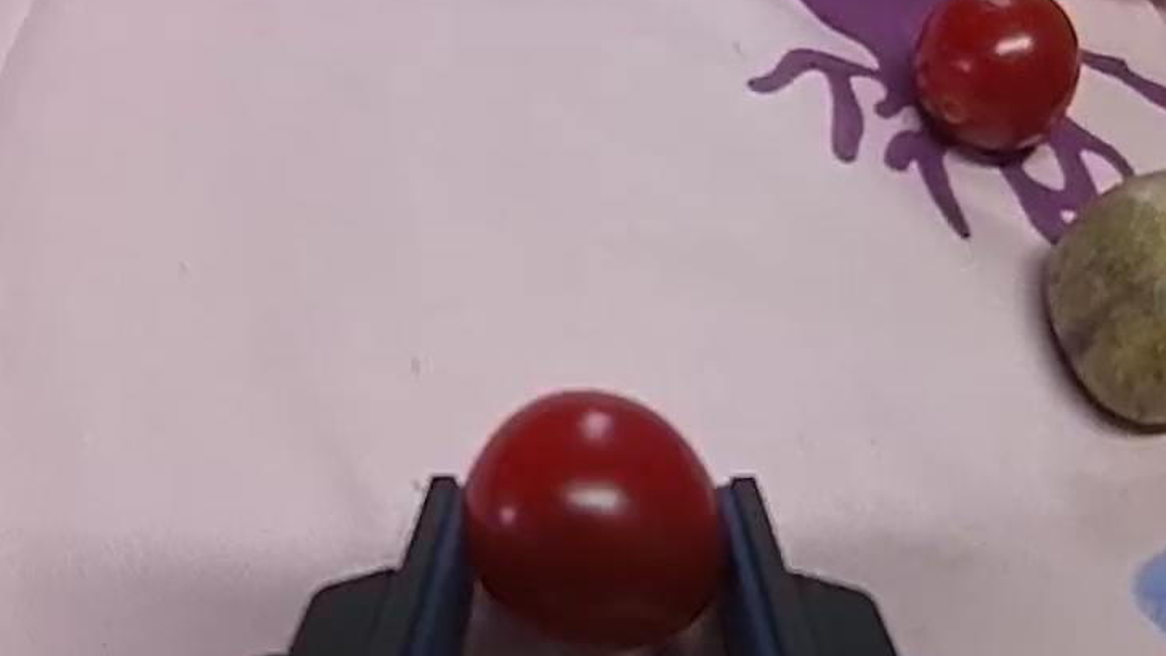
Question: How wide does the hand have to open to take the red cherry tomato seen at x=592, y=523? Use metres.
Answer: 0.028 m.

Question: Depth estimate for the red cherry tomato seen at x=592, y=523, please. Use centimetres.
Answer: 10.1 cm.

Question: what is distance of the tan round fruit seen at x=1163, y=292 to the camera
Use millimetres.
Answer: 122 mm.

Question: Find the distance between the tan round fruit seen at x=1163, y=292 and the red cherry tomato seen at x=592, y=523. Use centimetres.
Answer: 8.7 cm.

